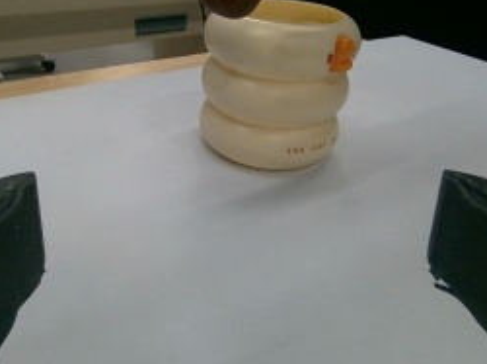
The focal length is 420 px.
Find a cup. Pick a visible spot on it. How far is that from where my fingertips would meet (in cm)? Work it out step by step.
Where the fingertips would meet: at (225, 191), depth ≈ 11.4 cm
Cup: at (275, 92), depth ≈ 26.0 cm
Forward = object depth - fingertip depth = 26.0 - 11.4 = 14.6 cm
Right of the fingertips ≈ 4.3 cm
Down from the fingertips ≈ -5.2 cm
Straight-line distance = √(forward² + right² + down²) = √(14.6² + 4.3² + (-5.2)²) = 16.1 cm
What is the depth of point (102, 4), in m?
1.413
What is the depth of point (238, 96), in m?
0.269
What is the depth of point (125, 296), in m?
0.197
